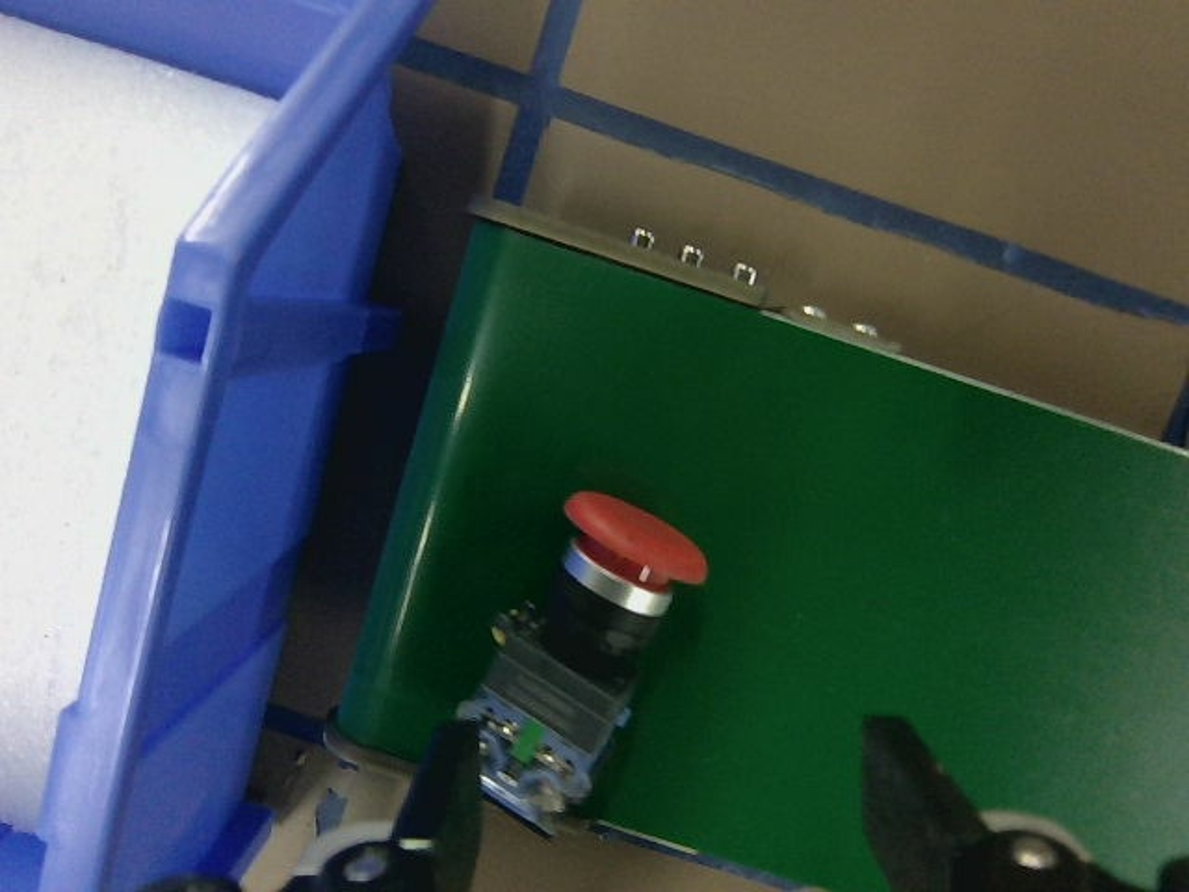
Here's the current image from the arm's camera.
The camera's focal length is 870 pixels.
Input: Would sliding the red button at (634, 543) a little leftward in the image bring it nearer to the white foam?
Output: yes
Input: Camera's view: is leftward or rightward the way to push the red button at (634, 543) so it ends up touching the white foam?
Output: leftward
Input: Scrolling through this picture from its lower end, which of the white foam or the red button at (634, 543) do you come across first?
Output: the red button
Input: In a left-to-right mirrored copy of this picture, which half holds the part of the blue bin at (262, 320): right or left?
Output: right
